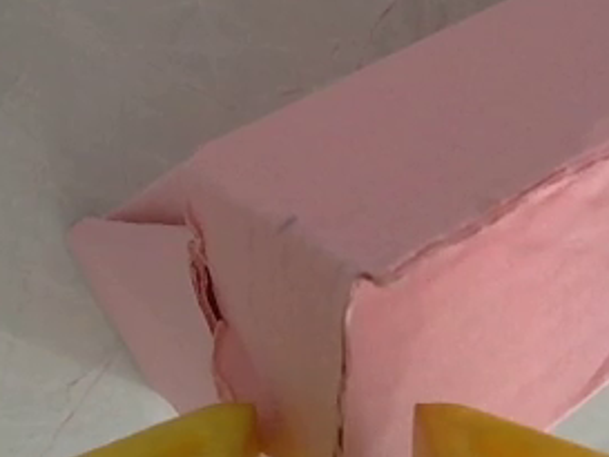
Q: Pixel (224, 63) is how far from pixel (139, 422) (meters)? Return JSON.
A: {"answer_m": 0.082}
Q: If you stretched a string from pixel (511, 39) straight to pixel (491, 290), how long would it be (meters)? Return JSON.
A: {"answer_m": 0.035}
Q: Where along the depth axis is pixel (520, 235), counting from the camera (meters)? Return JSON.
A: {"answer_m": 0.116}
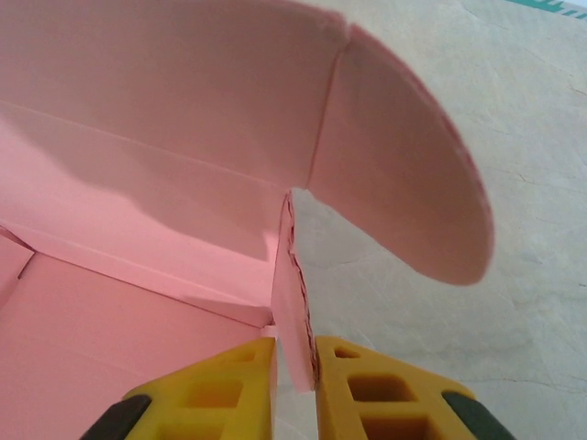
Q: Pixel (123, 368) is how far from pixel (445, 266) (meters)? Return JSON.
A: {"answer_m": 0.175}
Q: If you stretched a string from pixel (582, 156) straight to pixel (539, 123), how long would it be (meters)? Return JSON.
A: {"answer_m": 0.039}
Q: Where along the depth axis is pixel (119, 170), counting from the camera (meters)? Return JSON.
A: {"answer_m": 0.099}
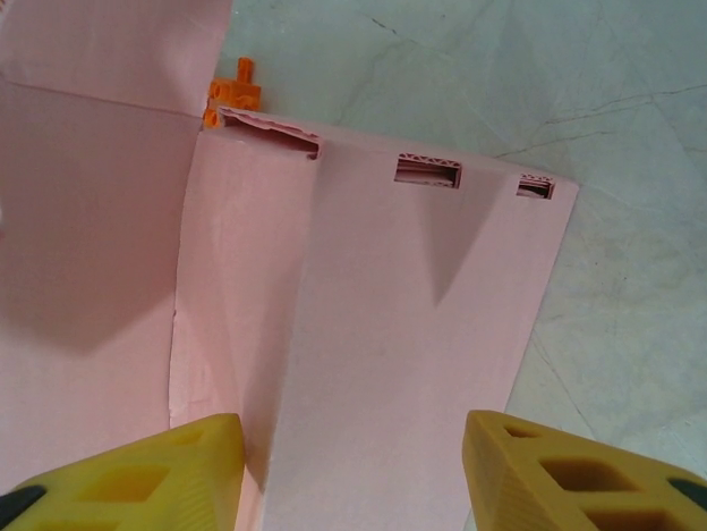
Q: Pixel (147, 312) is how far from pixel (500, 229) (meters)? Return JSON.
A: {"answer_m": 0.090}
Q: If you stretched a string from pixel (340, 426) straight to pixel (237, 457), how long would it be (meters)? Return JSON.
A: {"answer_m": 0.022}
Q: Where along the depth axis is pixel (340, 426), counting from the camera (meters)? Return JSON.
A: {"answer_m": 0.096}
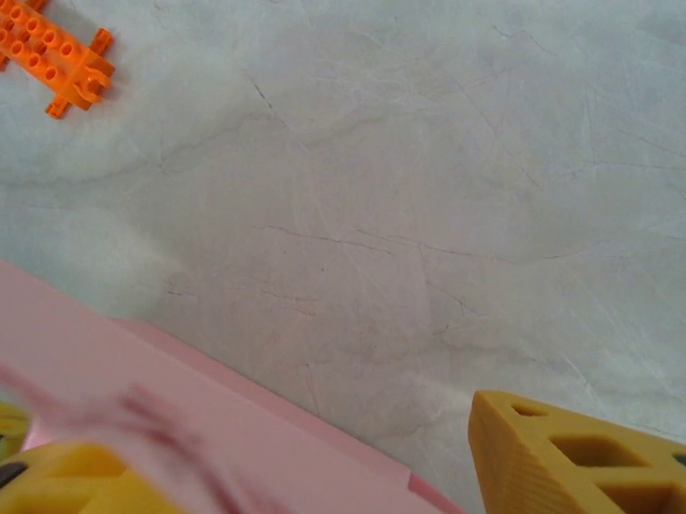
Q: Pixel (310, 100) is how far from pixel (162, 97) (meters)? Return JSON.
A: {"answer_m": 0.089}
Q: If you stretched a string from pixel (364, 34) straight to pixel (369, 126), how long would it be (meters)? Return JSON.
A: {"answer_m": 0.050}
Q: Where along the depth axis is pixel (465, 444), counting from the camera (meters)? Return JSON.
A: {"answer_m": 0.177}
